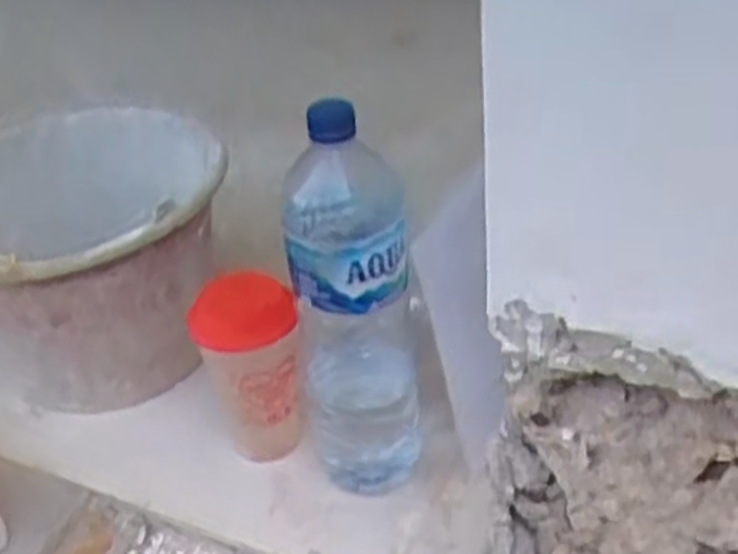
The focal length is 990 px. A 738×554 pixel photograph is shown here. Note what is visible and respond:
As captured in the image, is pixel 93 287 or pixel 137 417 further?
pixel 137 417

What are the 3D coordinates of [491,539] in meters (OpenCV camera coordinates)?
(0.077, 0.164, 0.625)

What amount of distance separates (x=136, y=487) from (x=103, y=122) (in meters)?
0.323

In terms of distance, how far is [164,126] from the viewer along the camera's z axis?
0.848m

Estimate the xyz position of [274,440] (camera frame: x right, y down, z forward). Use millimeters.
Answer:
(-75, 130, 786)

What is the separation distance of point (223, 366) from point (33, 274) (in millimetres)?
154

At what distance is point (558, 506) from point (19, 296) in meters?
0.421

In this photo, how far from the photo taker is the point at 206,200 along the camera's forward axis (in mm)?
802

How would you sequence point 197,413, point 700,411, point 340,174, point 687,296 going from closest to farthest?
1. point 687,296
2. point 700,411
3. point 340,174
4. point 197,413

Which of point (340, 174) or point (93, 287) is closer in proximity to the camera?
point (340, 174)

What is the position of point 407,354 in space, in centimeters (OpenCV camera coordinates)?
(2.8, 5.7, 73.4)

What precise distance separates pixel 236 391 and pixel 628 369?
33.2 centimetres

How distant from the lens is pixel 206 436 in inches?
32.40

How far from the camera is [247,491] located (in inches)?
30.81

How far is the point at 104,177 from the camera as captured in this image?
916 millimetres

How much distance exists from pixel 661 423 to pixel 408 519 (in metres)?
0.266

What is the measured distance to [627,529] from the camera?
57.9 cm

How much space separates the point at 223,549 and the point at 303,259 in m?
0.256

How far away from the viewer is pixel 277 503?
2.535 ft

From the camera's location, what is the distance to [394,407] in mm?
760

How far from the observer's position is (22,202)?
37.86 inches

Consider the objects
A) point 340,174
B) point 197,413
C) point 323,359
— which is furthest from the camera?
point 197,413

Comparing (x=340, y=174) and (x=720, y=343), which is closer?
(x=720, y=343)
